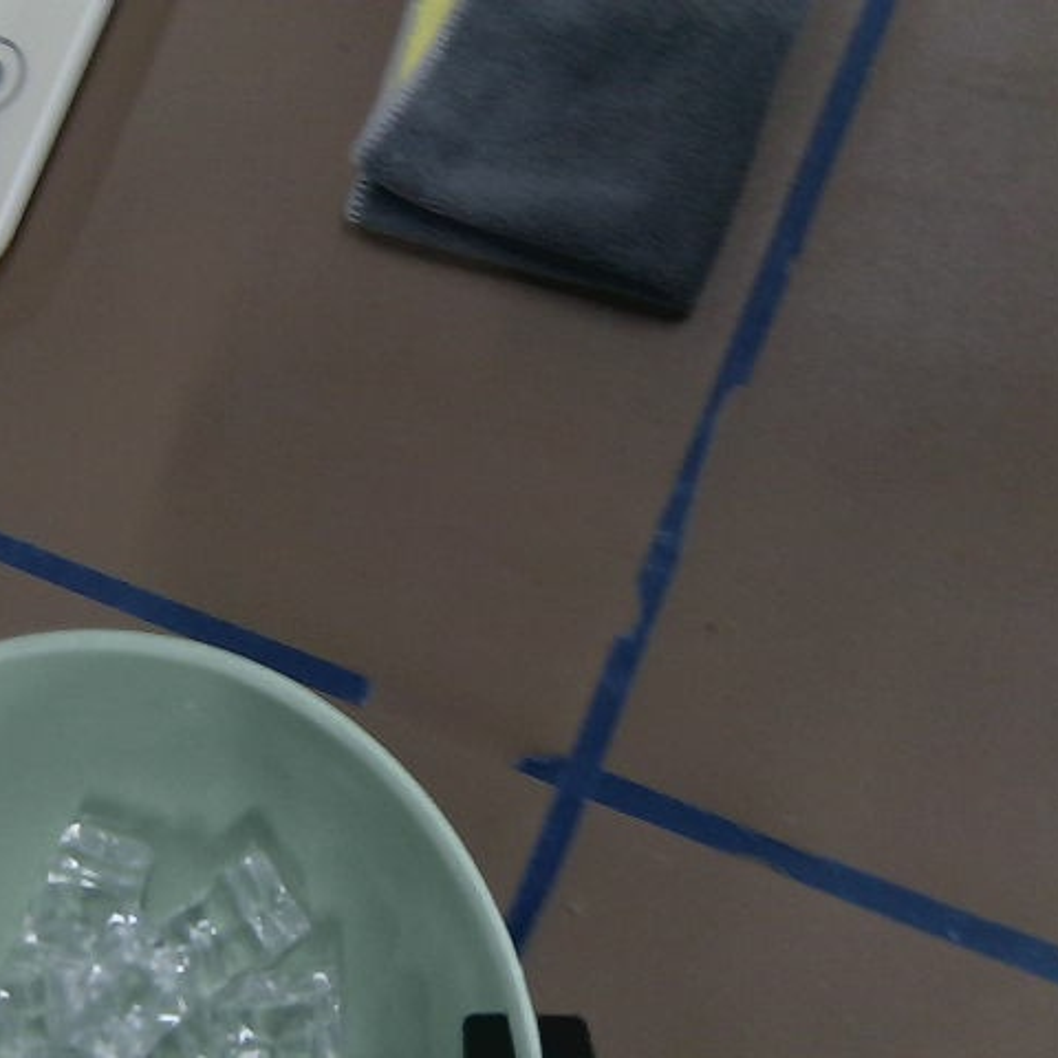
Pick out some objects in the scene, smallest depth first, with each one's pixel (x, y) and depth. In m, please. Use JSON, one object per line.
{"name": "clear plastic cube", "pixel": [274, 1015], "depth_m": 0.203}
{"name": "clear plastic cube", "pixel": [98, 876], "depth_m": 0.203}
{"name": "clear plastic cube", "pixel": [250, 918], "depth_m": 0.203}
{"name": "dark gray cloth", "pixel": [600, 146], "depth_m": 0.322}

